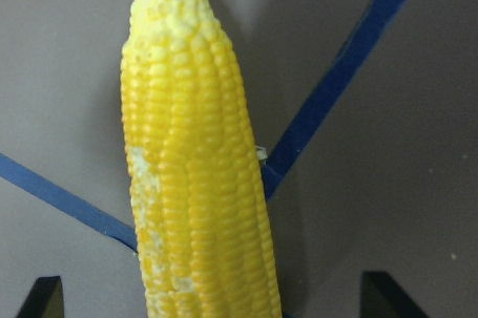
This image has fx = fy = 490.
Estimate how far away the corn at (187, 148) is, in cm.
17.4
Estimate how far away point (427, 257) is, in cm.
21.3
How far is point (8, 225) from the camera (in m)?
0.234
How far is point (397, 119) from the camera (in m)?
0.195
